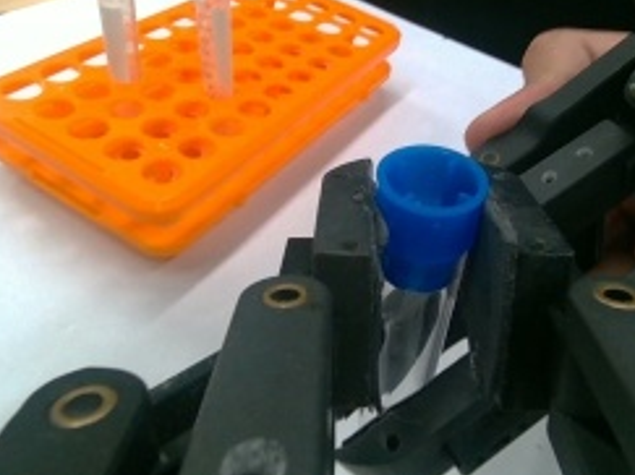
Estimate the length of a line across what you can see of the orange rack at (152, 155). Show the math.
Physical size ≈ 23.6 cm
Opposite edges: (39, 185), (397, 40)
Size in pixels = √((397 - 39)² + (185 - 40)²) = 386 px
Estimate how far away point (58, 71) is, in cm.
30.5
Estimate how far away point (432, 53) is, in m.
0.48
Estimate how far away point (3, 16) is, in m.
0.41
